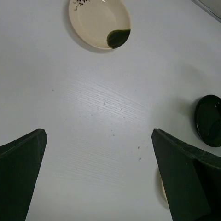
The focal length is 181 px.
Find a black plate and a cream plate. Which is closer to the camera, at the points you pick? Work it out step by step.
Black plate: pixel (212, 120), depth ≈ 51.8 cm
Cream plate: pixel (100, 23), depth ≈ 41.3 cm
Depths: 41.3 < 51.8
Answer: cream plate
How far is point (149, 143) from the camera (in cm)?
43.2
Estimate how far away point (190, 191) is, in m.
0.09
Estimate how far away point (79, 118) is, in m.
0.37
